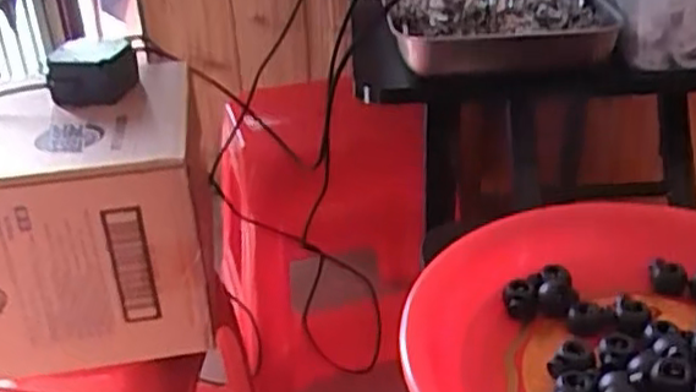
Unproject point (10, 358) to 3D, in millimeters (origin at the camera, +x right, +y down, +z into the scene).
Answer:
(-336, 161, 814)

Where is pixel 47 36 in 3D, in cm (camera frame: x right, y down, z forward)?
(-55.6, -29.5, 151.4)

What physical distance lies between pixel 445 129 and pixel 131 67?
346mm

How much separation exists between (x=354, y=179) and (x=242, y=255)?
11.12 inches

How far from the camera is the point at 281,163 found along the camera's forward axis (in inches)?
40.18

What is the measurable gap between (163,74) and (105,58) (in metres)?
0.10

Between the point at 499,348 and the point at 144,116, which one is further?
the point at 144,116

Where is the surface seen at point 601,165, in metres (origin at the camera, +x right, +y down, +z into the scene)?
(0.257, -0.030, 0.826)

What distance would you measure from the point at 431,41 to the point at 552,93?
129mm

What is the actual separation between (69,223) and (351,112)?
0.53 m

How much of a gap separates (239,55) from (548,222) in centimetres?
118.9

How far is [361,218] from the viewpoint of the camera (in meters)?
1.46

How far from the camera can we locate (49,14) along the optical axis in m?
1.51

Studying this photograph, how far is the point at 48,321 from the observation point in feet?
2.61

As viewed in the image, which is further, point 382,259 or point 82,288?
point 382,259

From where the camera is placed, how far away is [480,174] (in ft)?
2.49

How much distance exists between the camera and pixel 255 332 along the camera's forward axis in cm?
117.3

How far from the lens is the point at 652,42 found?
0.70m

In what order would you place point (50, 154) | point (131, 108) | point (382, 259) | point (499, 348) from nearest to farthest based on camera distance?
point (499, 348)
point (50, 154)
point (131, 108)
point (382, 259)

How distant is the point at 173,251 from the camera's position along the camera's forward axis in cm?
77.6

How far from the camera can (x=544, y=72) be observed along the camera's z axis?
702 millimetres

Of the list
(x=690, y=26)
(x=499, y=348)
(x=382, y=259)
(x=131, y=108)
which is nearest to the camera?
(x=499, y=348)

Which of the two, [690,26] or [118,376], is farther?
[118,376]
